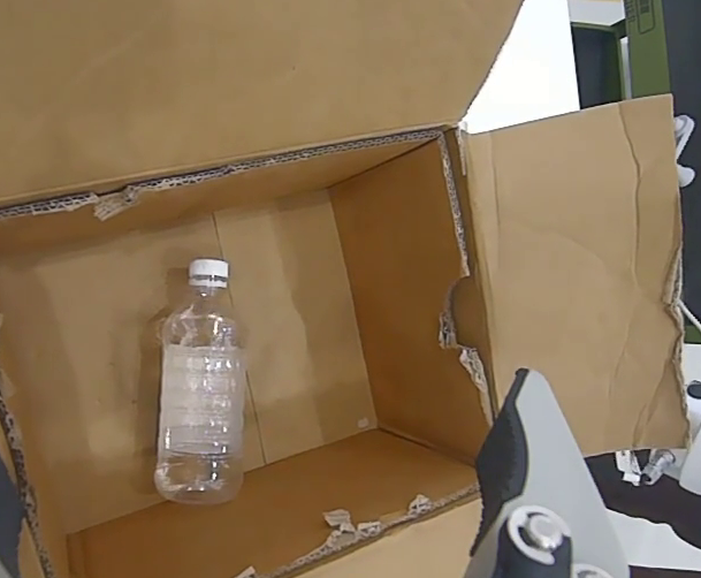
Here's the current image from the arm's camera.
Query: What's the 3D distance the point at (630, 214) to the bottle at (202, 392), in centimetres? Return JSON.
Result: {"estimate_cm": 29.2}
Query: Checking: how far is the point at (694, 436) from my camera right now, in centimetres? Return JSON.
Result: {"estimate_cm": 42.5}
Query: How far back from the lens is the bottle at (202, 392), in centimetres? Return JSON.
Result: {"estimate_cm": 36.4}
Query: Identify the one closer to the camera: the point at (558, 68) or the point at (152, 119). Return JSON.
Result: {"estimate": "point at (152, 119)"}
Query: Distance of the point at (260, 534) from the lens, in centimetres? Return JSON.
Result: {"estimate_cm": 34.5}
